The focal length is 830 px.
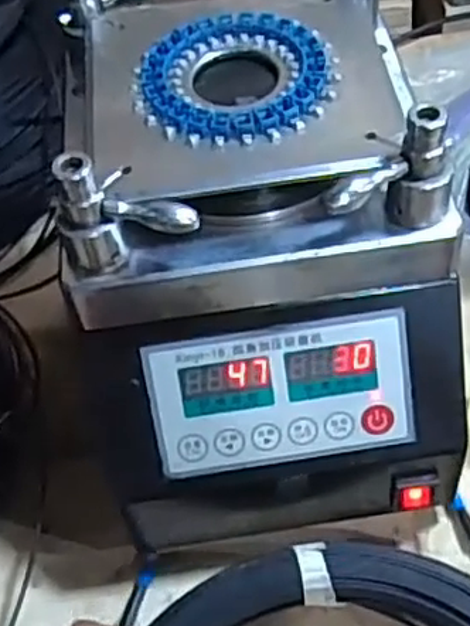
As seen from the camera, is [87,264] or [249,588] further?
[249,588]

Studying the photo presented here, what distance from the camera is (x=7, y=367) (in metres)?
0.627

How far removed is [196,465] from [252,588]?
8.7 cm

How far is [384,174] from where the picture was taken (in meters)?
0.408

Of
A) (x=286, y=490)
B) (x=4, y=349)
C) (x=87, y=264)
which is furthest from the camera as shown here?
(x=4, y=349)

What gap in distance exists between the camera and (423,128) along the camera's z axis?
0.399 metres

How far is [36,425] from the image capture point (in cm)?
61.6

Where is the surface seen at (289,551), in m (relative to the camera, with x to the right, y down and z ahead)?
(0.034, 0.147, 0.515)

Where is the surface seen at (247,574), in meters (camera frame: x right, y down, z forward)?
(0.008, 0.162, 0.518)

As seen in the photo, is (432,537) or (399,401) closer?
(399,401)

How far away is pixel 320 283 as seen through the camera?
44.8 centimetres

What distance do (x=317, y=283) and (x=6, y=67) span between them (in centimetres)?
39.8

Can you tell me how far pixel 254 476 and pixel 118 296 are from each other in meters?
0.192

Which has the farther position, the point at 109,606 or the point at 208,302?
the point at 109,606

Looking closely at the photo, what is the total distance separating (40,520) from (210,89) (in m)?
0.324

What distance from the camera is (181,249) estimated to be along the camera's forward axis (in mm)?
445

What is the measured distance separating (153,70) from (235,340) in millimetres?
162

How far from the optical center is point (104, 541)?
60.3 cm

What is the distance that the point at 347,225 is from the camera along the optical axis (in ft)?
1.443

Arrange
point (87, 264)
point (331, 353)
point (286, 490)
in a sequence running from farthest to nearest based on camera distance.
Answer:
1. point (286, 490)
2. point (331, 353)
3. point (87, 264)

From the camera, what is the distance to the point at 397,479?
532 millimetres

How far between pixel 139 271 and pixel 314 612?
272mm

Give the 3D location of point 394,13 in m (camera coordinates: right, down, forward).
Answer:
(0.199, -0.373, 1.020)
